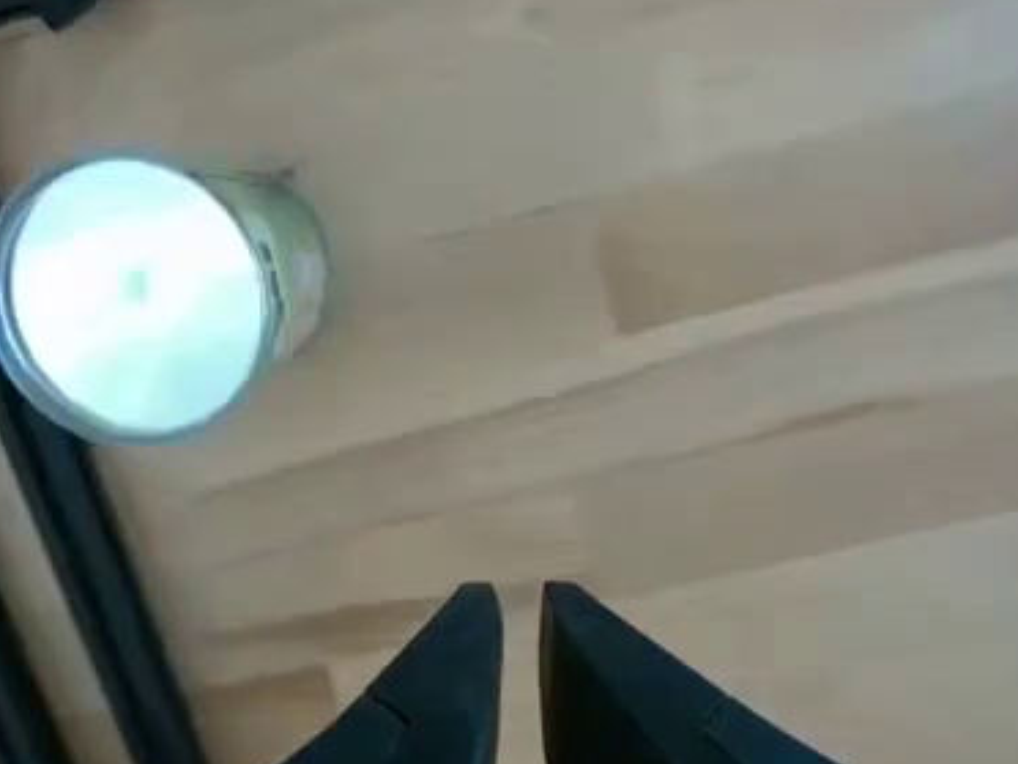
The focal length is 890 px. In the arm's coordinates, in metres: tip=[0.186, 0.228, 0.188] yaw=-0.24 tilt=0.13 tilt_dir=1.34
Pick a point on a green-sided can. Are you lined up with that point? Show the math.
Green-sided can: pixel (146, 294)
Going straight down, the gripper lands at: (464, 394)
Error right in the picture ≈ -0.076 m
Error up in the picture ≈ 0.037 m
Picture right, in the arm's axes = (cos(yaw), sin(yaw)) = (cos(-0.24), sin(-0.24)) = (0.971, -0.238)
Picture up, in the arm's axes = (-sin(yaw), cos(yaw)) = (0.238, 0.971)
Move = error right × picture right + error up × picture up = -0.076 × (0.971, -0.238) + 0.037 × (0.238, 0.971) = (-0.065, 0.054) m
New position = tip + move = (0.186, 0.228) + (-0.065, 0.054) = (0.121, 0.282) m
Distance to move = √((-0.065)² + 0.054²) = 0.085 m
Lined up (within 0.02 m)? 0.085 ≥ 0.02, so no
